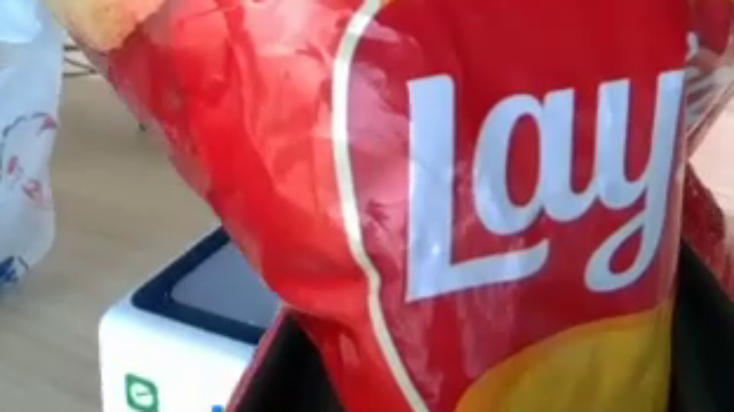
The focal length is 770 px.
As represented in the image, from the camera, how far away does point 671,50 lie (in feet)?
0.228

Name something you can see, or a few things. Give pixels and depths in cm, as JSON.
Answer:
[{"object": "chips bag", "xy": [495, 191], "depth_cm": 6.8}, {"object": "scanner", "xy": [175, 361], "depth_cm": 27.5}]

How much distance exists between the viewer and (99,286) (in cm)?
43.6

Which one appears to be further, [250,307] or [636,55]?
[250,307]

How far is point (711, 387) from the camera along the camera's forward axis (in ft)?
0.268

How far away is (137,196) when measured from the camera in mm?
552

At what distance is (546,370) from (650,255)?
0.016 metres

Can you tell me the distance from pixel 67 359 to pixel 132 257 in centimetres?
10.3

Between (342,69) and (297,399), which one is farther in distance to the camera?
(297,399)

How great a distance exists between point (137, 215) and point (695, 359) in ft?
1.564

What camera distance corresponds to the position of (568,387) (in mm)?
76

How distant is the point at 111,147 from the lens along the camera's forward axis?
2.120 ft

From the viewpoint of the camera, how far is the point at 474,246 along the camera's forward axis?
0.069 m

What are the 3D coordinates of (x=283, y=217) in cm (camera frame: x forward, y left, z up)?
(7.1, 0.7, -0.1)

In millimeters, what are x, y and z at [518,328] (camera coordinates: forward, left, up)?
(72, -15, -12)

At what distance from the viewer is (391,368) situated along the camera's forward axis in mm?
73

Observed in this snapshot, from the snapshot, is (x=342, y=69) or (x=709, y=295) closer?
(x=342, y=69)

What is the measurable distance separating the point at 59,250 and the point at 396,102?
0.452m
